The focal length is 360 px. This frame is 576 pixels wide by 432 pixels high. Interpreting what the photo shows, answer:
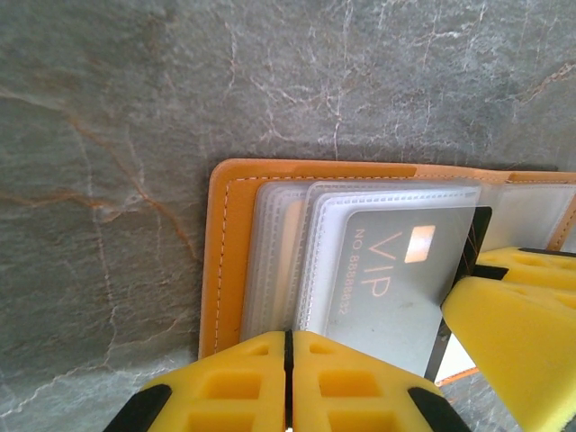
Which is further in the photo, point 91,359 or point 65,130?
point 91,359

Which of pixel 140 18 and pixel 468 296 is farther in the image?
pixel 468 296

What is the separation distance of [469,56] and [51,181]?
4.18 inches

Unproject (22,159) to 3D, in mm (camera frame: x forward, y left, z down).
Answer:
(61, 45, -10)

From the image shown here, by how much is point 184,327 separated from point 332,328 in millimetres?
39

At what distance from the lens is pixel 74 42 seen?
58mm

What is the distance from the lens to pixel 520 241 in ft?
0.46

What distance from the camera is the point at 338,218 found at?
0.08m

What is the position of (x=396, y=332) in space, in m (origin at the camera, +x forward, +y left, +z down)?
(0.110, -0.035, 0.036)

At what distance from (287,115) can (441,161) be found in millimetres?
56

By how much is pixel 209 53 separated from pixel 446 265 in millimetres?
89

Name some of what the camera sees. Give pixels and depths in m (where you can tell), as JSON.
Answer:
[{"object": "card holder", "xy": [225, 261], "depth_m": 0.084}, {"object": "clear sleeves", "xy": [279, 252]}, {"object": "tabletop", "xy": [135, 108], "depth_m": 0.065}]

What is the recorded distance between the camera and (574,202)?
0.479 feet

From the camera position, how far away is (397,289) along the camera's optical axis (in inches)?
4.02

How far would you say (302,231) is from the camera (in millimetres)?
83

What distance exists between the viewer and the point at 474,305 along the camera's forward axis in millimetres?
102

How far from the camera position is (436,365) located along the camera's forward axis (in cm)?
12.8

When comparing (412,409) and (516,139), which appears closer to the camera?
(412,409)
